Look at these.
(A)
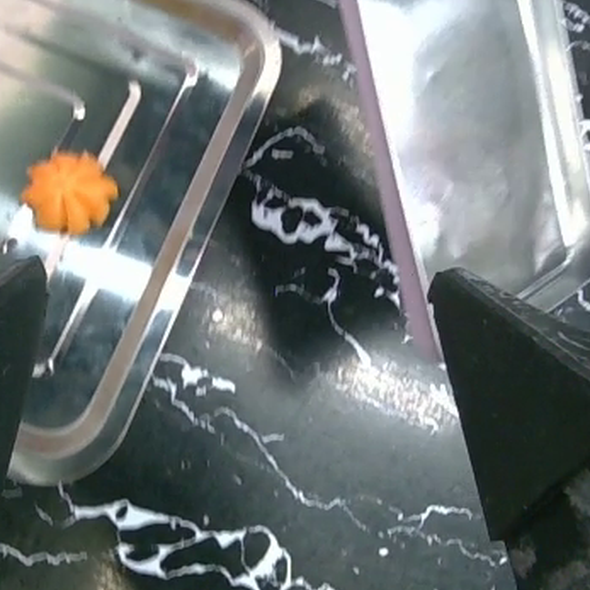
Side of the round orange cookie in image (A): left.
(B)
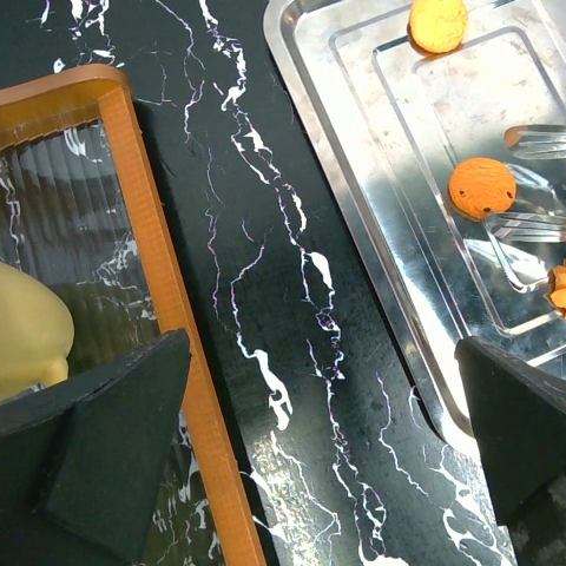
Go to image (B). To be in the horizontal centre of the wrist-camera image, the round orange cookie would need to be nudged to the left.
